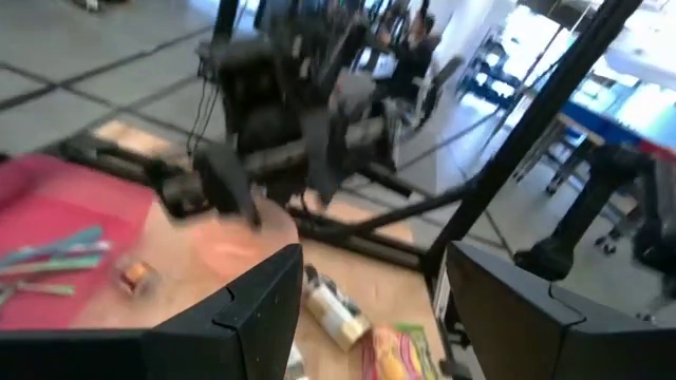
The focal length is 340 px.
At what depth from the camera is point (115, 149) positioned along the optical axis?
0.651 meters

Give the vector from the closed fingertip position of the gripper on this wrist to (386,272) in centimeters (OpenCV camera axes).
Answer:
(8.4, 14.6, 60.2)

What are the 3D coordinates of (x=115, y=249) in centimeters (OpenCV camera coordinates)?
(-32.6, 8.1, 49.2)

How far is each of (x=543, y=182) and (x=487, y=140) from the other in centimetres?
108.0

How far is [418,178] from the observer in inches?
39.39

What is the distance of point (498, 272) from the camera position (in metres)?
0.081

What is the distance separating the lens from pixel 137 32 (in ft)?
11.350

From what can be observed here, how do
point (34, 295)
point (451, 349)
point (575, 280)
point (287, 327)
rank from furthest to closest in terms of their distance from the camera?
point (575, 280) → point (451, 349) → point (34, 295) → point (287, 327)

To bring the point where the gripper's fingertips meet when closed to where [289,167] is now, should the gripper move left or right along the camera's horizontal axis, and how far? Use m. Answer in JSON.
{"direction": "left", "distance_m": 0.050}

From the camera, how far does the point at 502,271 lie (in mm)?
81

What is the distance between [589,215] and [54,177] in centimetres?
94.0

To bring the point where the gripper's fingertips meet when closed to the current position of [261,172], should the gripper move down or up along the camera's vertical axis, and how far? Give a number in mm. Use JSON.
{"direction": "up", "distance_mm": 35}

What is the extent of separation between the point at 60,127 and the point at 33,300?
6.566ft

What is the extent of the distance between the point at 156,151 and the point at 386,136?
61.2 cm

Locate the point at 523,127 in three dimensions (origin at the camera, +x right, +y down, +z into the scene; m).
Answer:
(0.309, -0.113, 0.576)

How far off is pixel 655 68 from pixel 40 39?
20.190ft

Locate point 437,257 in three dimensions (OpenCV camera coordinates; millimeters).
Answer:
(206, 135, 726)

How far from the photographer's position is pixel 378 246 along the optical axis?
0.753m

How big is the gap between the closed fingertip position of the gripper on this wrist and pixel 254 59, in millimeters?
188

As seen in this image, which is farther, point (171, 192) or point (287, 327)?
point (171, 192)

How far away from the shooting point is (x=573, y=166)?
13.882 ft

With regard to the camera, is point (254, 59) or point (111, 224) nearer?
point (254, 59)

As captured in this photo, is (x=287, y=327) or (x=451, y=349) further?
(x=451, y=349)

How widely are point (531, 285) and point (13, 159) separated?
0.645 meters

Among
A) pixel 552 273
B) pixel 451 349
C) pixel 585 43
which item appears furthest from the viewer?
pixel 552 273

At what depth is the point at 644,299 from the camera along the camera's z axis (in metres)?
3.124

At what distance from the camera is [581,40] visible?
505 mm
